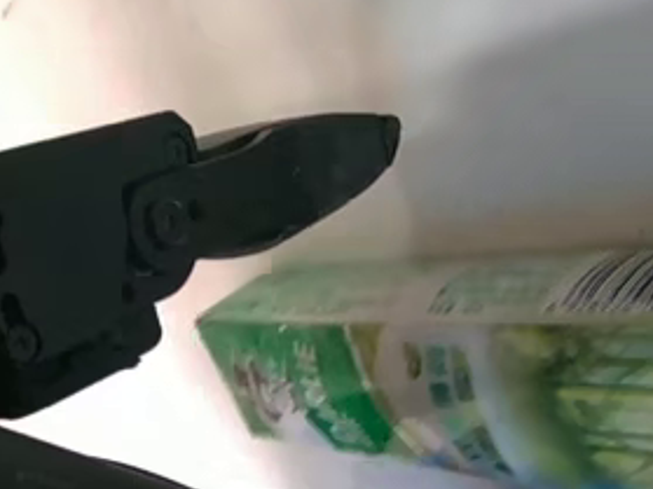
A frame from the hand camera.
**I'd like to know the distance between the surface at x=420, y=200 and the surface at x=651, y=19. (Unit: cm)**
6.3

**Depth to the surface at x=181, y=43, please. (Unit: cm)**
22.0

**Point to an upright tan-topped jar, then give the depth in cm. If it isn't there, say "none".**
none

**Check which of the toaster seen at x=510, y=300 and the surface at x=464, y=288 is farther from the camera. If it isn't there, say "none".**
none

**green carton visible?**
yes

